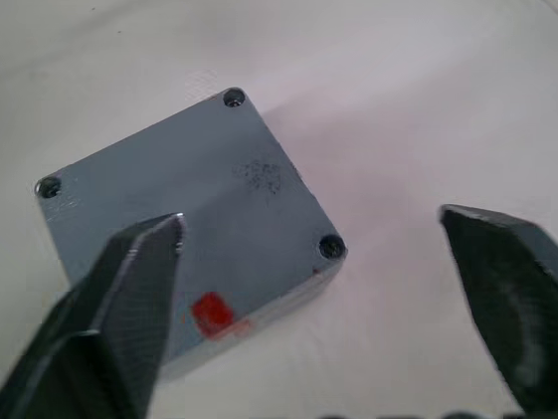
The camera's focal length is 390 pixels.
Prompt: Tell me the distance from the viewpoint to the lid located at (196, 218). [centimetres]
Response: ~12.0 cm

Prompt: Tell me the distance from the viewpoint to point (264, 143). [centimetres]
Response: ~13.0 cm

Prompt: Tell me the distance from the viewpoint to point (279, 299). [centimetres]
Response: ~11.3 cm

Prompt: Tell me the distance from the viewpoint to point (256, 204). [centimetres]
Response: ~12.1 cm

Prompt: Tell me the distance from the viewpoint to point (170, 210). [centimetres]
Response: ~12.1 cm

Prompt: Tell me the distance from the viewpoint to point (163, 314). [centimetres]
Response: ~8.9 cm

